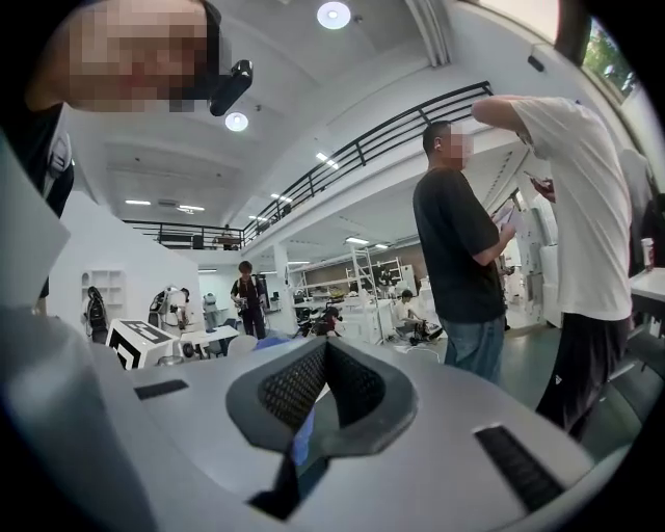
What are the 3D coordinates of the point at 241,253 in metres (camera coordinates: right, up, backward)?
(-3.111, 0.318, -4.961)

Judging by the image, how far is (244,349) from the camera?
1.152 meters

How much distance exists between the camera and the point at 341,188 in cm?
243.6

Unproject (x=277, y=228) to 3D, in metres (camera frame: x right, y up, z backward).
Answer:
(-1.281, 0.814, -3.570)

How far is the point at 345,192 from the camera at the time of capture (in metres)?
2.486

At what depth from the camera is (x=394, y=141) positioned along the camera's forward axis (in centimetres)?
211.5

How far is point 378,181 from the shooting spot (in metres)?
2.131

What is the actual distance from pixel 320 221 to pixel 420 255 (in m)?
5.580

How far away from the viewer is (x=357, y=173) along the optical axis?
7.340 feet

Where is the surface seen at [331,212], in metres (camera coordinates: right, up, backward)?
(0.004, 0.880, -2.688)

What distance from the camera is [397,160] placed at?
1.864m

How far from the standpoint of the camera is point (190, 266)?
2789 mm

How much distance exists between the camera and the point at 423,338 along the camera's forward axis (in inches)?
94.32

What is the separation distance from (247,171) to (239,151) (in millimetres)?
853

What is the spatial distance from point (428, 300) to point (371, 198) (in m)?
2.942

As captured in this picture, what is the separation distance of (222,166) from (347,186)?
15.329 feet

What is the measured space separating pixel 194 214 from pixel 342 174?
24.455ft
